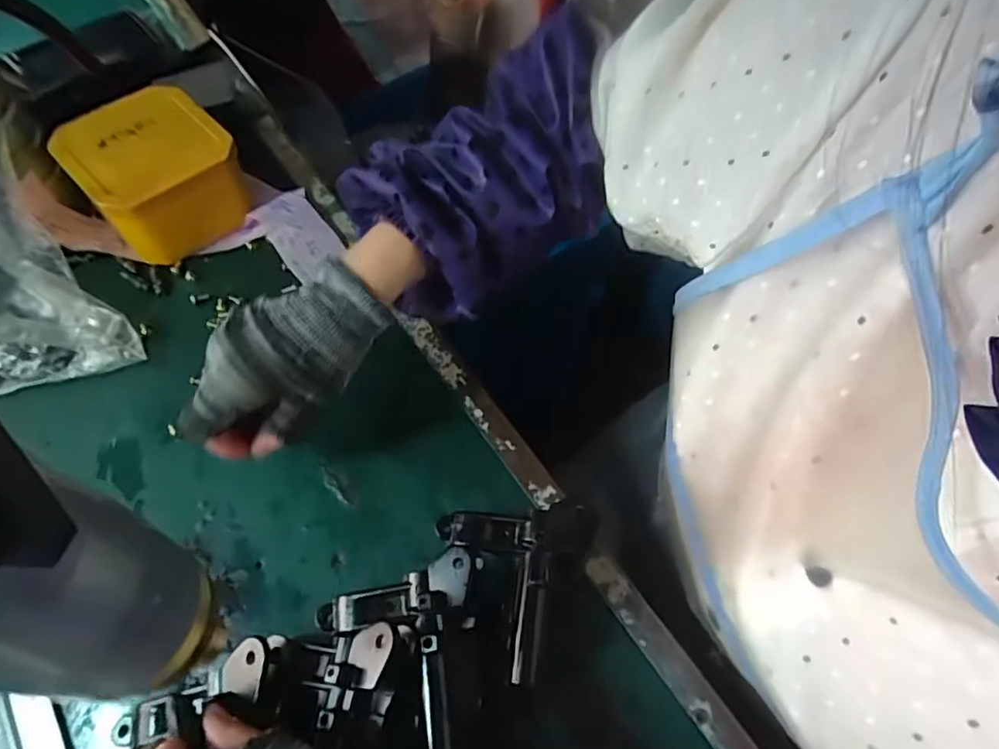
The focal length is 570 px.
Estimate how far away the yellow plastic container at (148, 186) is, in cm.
42.9
